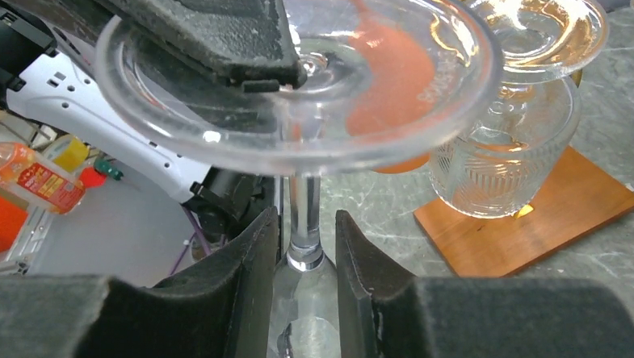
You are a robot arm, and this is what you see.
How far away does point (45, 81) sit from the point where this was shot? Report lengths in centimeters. 33.5
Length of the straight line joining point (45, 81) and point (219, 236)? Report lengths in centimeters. 24.9
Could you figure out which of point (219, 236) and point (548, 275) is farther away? point (219, 236)
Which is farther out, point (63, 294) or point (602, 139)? point (602, 139)
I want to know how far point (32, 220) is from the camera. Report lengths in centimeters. 73.6
